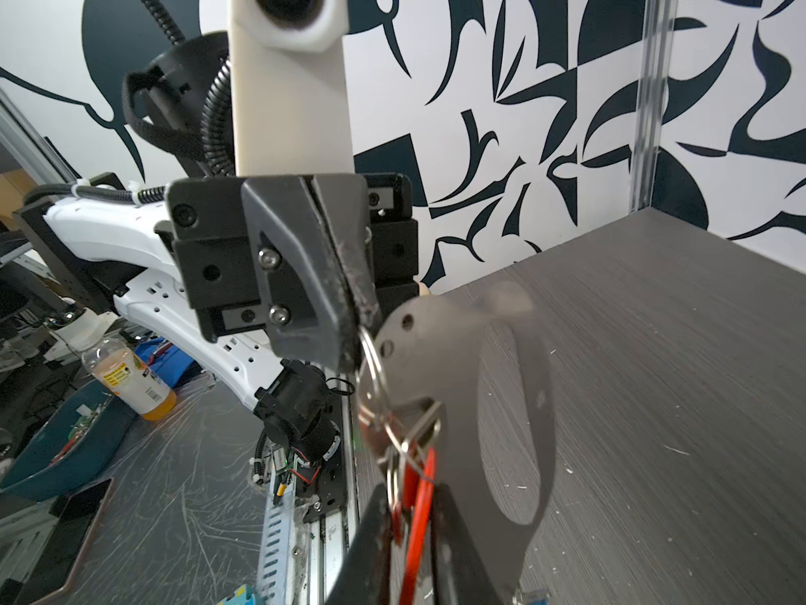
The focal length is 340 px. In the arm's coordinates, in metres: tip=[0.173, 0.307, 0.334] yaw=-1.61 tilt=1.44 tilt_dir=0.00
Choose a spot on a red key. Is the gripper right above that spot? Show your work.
Red key: at (419, 503)
Going straight down, the gripper lands at: (408, 499)
Gap right in the picture ≈ 0.005 m
Gap up in the picture ≈ -0.007 m
Picture right, in the arm's axes = (cos(yaw), sin(yaw)) = (cos(-1.61), sin(-1.61)) = (-0.039, -0.999)
Picture up, in the arm's axes = (-sin(yaw), cos(yaw)) = (0.999, -0.039)
Move = gap right × picture right + gap up × picture up = 0.005 × (-0.039, -0.999) + (-0.007) × (0.999, -0.039) = (-0.007, -0.005) m
Goal = tip + move = (0.173, 0.307) + (-0.007, -0.005) = (0.166, 0.302) m
Distance to move = √((-0.007)² + (-0.005)²) = 0.009 m
Lined up (within 0.02 m)? 0.009 < 0.02, so yes
